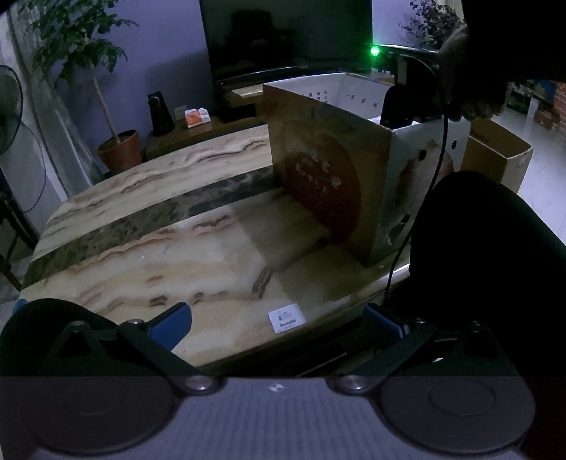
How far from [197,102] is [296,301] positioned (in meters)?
1.607

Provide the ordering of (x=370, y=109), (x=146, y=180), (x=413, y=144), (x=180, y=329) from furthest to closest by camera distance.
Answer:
(x=146, y=180)
(x=370, y=109)
(x=413, y=144)
(x=180, y=329)

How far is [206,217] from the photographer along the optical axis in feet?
1.696

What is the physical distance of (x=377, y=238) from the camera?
348mm

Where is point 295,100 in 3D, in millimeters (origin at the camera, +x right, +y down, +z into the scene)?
(30, -227, 365)

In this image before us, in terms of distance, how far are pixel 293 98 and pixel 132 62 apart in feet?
4.816

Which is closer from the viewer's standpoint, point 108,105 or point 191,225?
point 191,225

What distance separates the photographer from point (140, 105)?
4.368 feet

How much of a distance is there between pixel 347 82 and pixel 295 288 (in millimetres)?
455

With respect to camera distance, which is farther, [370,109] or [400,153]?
[370,109]

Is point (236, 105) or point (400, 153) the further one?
point (236, 105)

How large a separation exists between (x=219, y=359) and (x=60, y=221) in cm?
71.3

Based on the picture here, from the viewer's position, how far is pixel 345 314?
0.350 m

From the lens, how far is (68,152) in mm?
1032

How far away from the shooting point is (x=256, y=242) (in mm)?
451

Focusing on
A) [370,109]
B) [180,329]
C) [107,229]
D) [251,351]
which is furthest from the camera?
[107,229]

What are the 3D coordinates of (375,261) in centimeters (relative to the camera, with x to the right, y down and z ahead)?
(15.2, 2.4, 38.8)

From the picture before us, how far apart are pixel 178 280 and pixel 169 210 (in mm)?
212

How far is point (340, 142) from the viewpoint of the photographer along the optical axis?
1.068 ft

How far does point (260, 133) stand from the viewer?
79.6 centimetres

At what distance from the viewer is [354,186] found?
1.114 feet

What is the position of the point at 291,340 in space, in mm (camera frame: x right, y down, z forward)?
(19, 127, 337)

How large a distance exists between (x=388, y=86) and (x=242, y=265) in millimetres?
437
